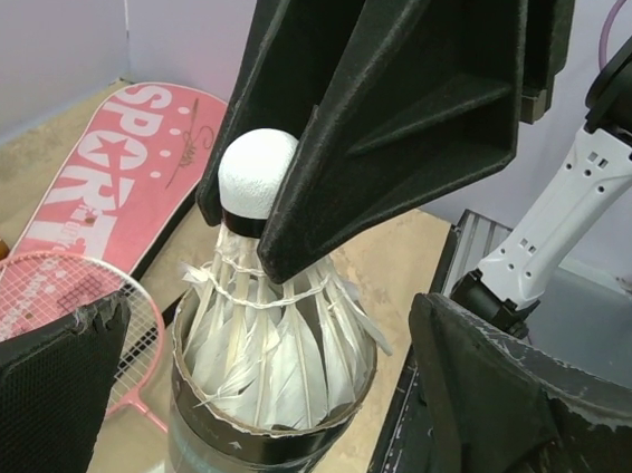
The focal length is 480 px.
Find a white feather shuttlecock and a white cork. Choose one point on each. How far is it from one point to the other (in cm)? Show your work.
White feather shuttlecock: at (279, 357), depth: about 13.5 cm
White cork: at (257, 158), depth: about 12.3 cm
Offset in the image plane: about 5.5 cm
Depth offset = 13.5 - 12.3 = 1.2 cm
Straight-line distance = sqrt(offset in the image plane^2 + depth offset^2) = sqrt(5.5^2 + 1.2^2) = 5.6 cm
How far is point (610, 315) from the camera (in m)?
0.729
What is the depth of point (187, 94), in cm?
92.2
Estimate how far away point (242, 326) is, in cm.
13.6
